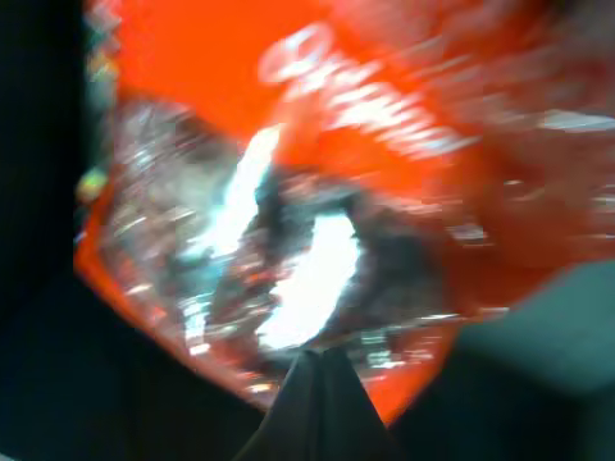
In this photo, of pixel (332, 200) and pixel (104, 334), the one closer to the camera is pixel (332, 200).
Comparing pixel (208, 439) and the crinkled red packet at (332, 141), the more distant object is pixel (208, 439).
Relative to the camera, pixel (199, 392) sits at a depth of 0.146 m.
